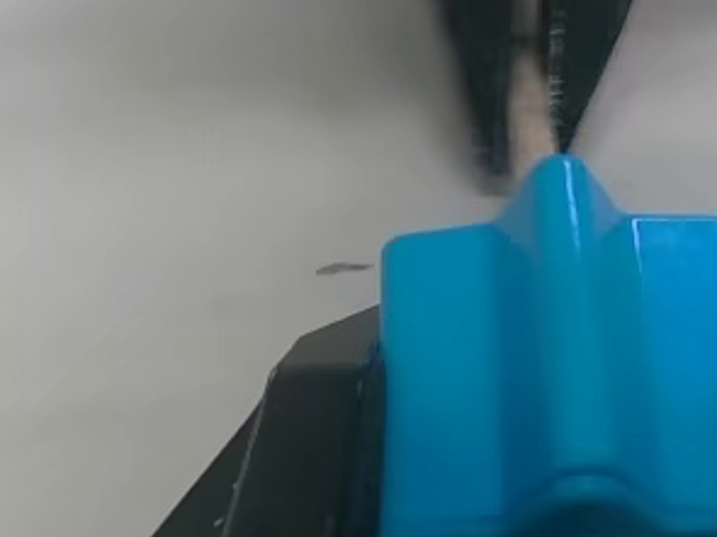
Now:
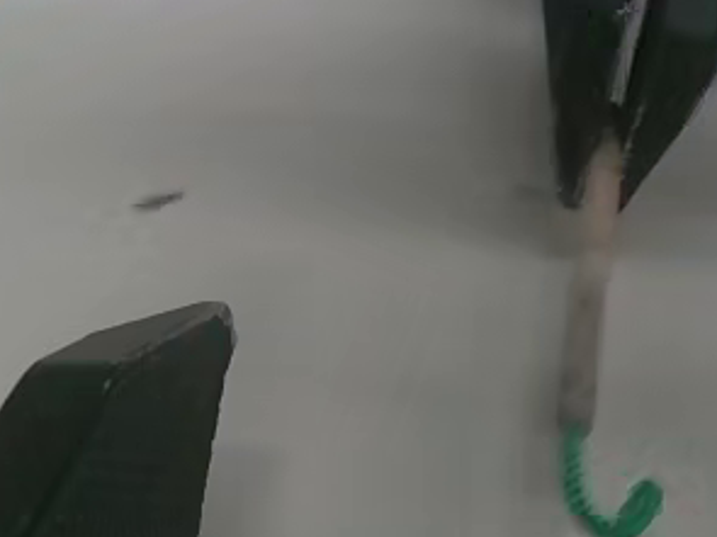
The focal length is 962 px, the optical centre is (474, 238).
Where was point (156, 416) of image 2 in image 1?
on the gripper
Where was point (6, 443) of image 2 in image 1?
on the gripper
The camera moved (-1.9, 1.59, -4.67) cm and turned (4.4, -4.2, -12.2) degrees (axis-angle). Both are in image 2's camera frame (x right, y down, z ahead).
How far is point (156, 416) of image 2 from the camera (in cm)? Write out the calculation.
Same point in image 1: it moves with the camera, so can't triangulate
Estimated depth ≈ 8.0 cm
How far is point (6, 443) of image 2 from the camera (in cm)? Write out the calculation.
Same point in image 1: it moves with the camera, so can't triangulate
Estimated depth ≈ 6.8 cm
